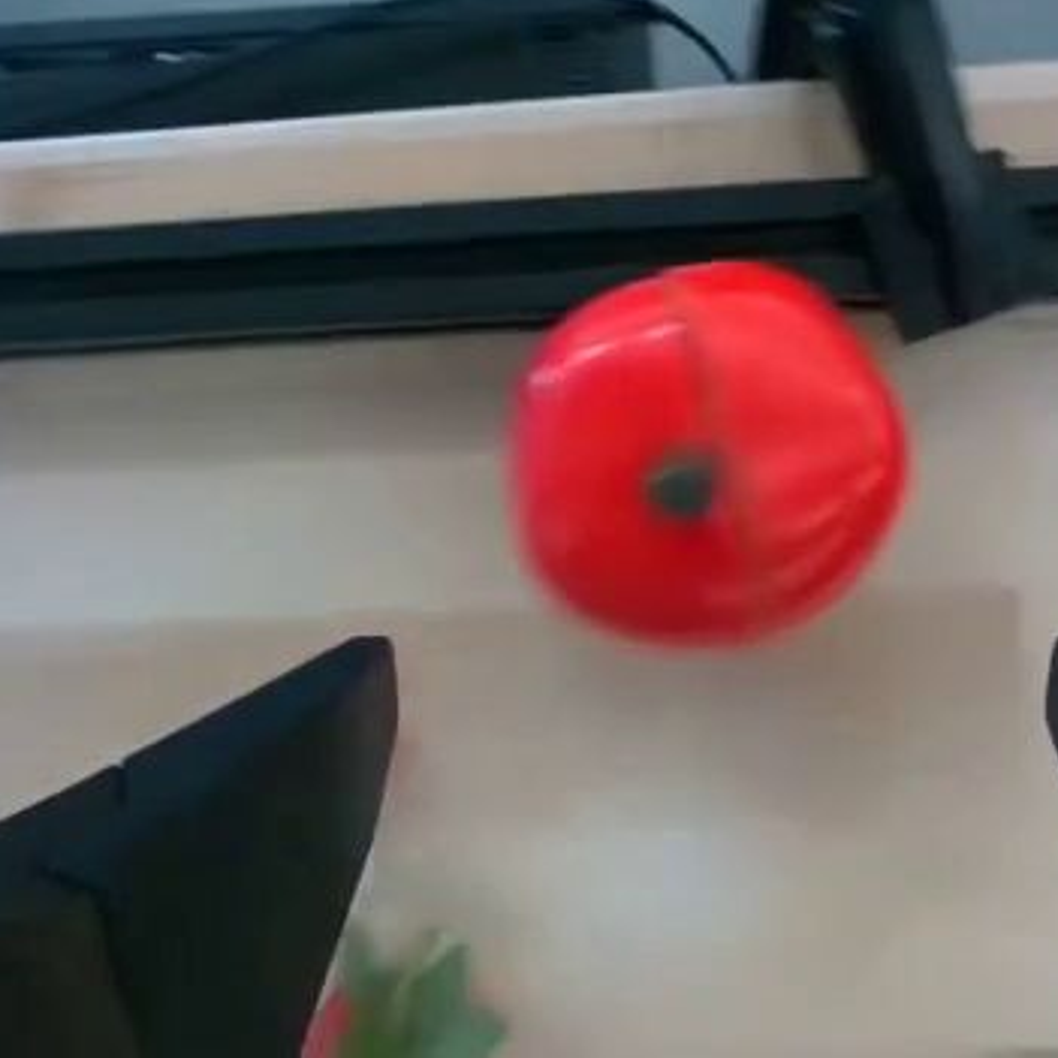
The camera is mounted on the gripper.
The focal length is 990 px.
Could you tell me whether the red ball at (x=706, y=450) would fit into a gap 0.081 metres wide? Reply YES or NO.

YES

Estimate the distance between the camera and the red ball at (x=706, y=450).

about 0.128 metres

